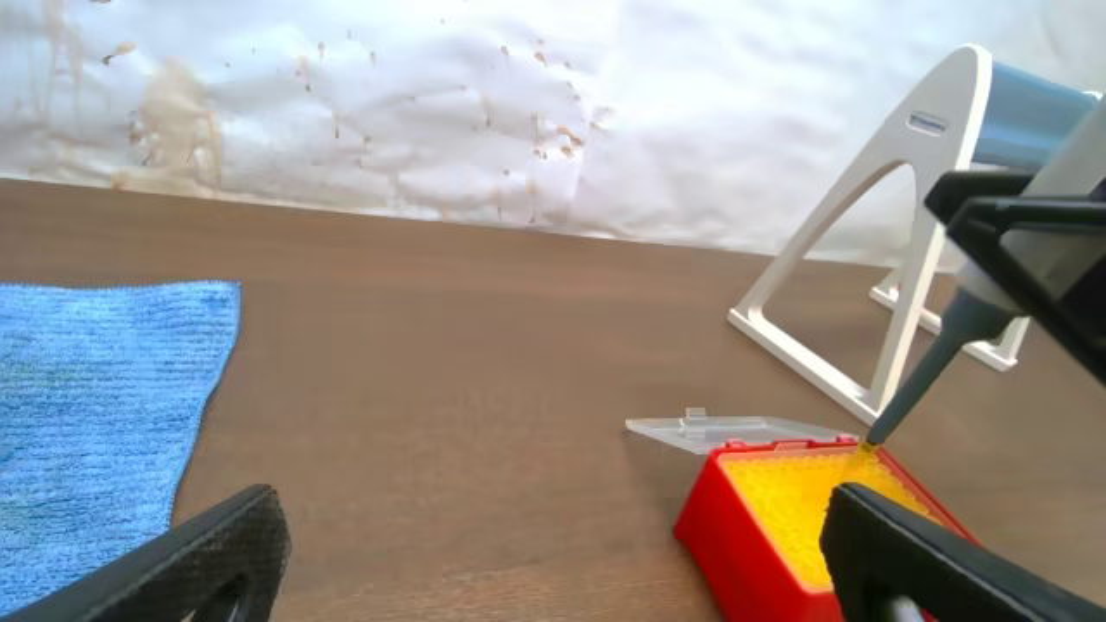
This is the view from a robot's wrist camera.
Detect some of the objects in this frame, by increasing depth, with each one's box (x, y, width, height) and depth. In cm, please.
- red pipette tip box: [674, 435, 301, 187], 26.4 cm
- blue cloth: [0, 282, 240, 333], 29.9 cm
- white pipette stand: [728, 45, 371, 378], 38.3 cm

